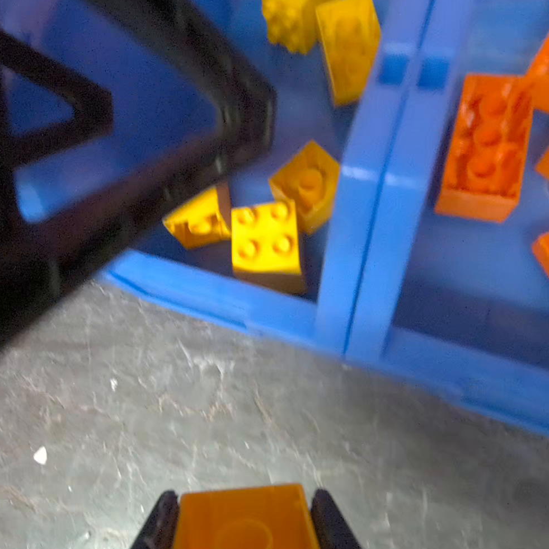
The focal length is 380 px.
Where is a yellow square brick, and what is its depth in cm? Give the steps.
Location: (265, 248)
Edges: (231, 254), (299, 246)
Apparent span = √((299 − 231)² + (254 − 246)²) = 68 px
True span ≈ 3.1 cm
Distance from the camera = focal length × true span ÷ apparent span = 380 × 3.1 ÷ 68 = 17.3 cm
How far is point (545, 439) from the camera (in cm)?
16.4
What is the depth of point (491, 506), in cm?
16.3
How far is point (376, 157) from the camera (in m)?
0.097
